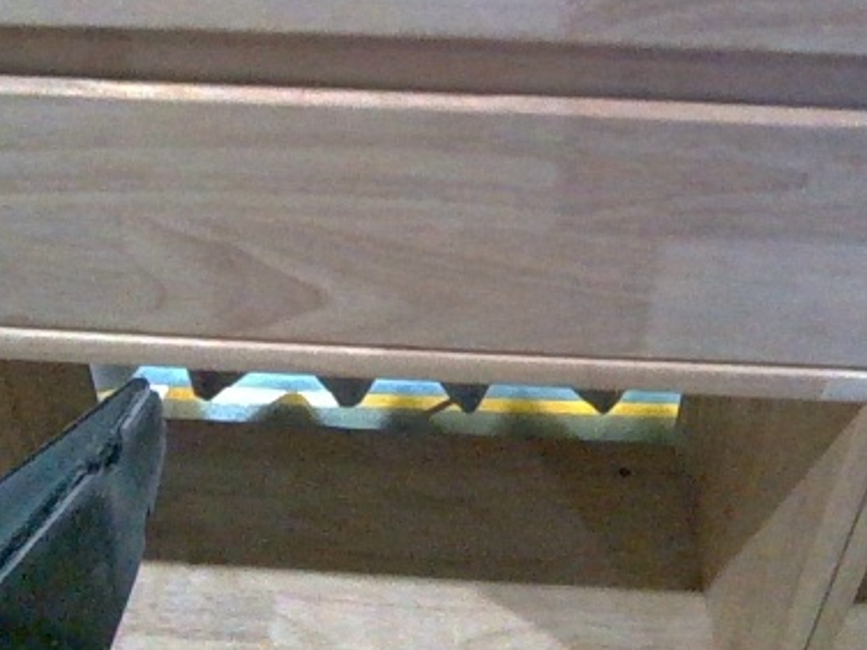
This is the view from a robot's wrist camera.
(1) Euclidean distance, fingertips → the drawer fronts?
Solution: 0.328 metres
